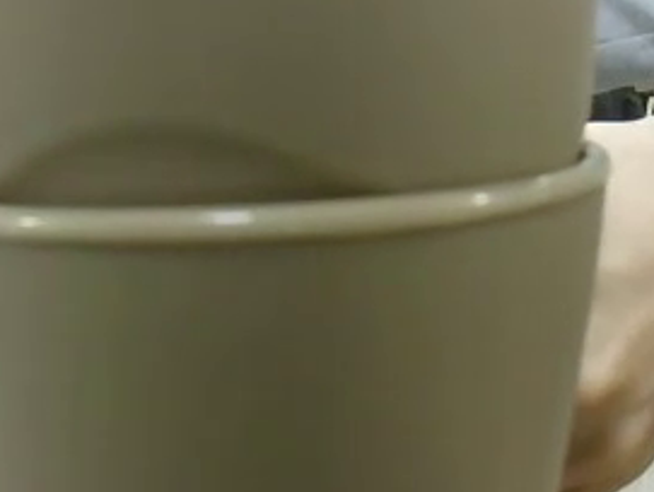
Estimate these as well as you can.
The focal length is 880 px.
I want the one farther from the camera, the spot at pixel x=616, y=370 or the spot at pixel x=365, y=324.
spot at pixel x=616, y=370
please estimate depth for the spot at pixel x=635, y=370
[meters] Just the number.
0.181
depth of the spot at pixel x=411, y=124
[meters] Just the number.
0.061
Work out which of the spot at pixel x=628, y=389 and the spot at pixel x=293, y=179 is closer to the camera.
spot at pixel x=293, y=179
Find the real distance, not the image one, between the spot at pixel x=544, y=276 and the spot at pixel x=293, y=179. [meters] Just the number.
0.023
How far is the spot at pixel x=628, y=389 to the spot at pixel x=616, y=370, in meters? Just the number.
0.005
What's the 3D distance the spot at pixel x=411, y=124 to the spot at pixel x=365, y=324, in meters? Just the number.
0.014
